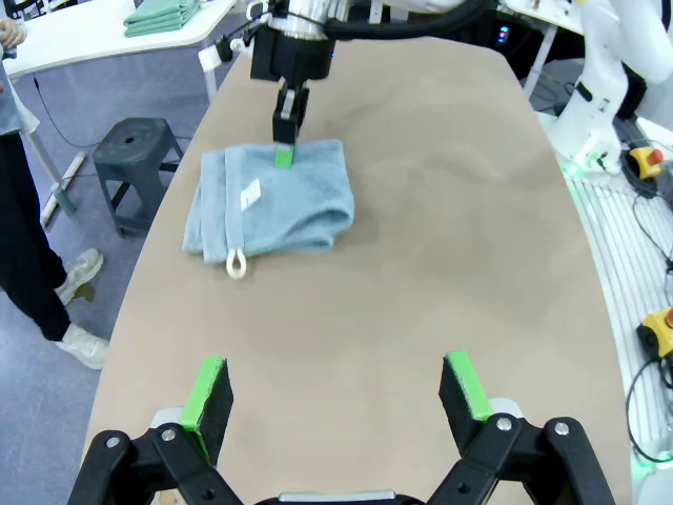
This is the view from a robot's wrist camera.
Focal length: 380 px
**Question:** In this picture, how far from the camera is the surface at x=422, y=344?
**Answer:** 381 millimeters

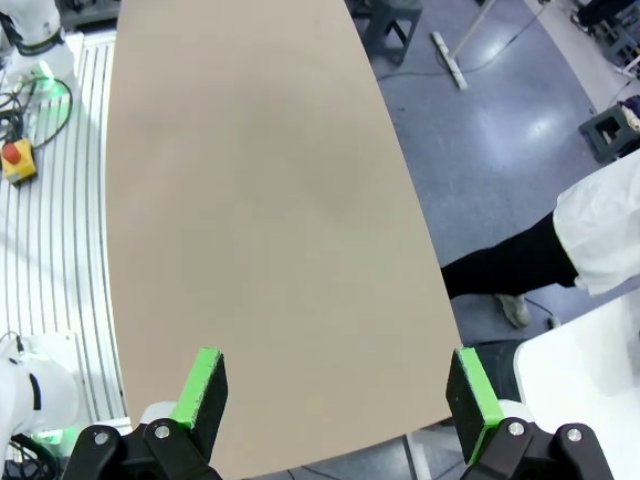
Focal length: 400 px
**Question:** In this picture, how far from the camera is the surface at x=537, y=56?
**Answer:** 2764 millimeters

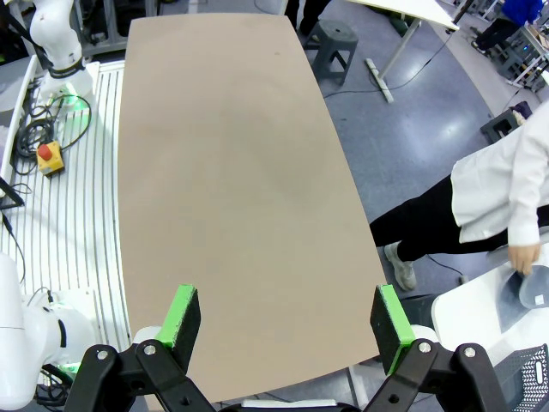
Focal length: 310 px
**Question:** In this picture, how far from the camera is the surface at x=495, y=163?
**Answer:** 752 millimeters

